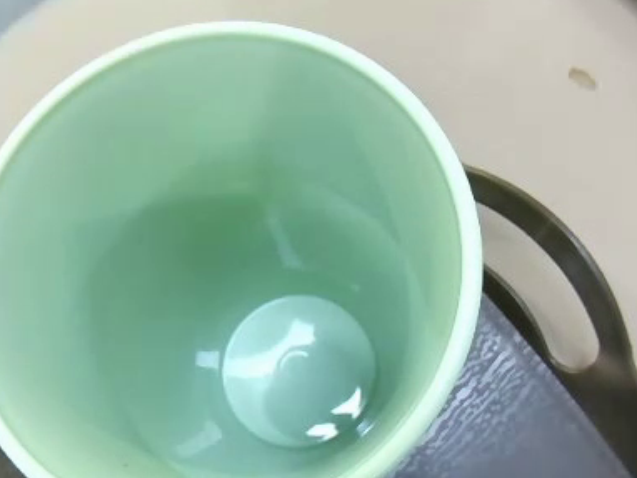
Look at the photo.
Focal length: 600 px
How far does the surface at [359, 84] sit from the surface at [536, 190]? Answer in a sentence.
The distance is about 19.1 cm.

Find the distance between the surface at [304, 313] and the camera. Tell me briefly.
Depth: 21.6 cm.

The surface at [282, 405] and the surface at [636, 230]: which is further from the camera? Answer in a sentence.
It's the surface at [636, 230].

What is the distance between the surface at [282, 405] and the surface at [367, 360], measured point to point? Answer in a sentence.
They're about 3.5 cm apart.

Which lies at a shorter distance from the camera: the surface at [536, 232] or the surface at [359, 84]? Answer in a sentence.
It's the surface at [359, 84].

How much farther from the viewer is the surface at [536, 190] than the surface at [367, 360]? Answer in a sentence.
It's 6.2 cm farther away.

